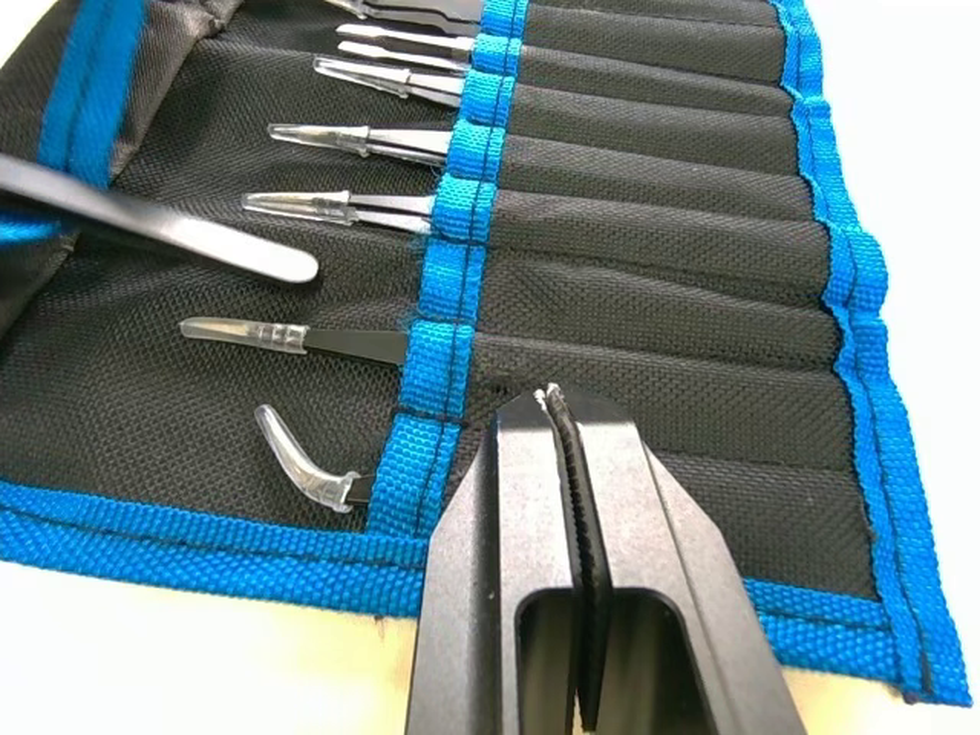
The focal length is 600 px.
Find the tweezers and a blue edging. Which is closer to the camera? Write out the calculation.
Tweezers: pixel (342, 207), depth: about 11.9 cm
Blue edging: pixel (904, 552), depth: about 8.8 cm
Comparison: 8.8 < 11.9
Answer: blue edging
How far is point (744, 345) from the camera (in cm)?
10.6
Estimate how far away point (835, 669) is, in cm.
8.0
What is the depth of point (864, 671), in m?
0.079
